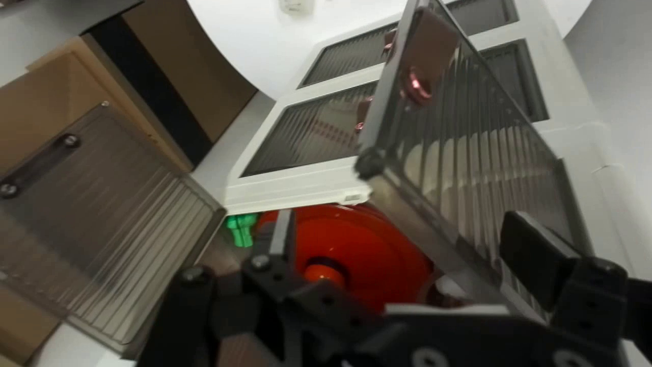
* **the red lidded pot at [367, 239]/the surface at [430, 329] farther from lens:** red lidded pot at [367, 239]
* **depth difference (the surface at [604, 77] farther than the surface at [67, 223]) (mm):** 415
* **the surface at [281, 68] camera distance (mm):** 972
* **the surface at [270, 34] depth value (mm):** 915
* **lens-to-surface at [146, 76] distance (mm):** 1212
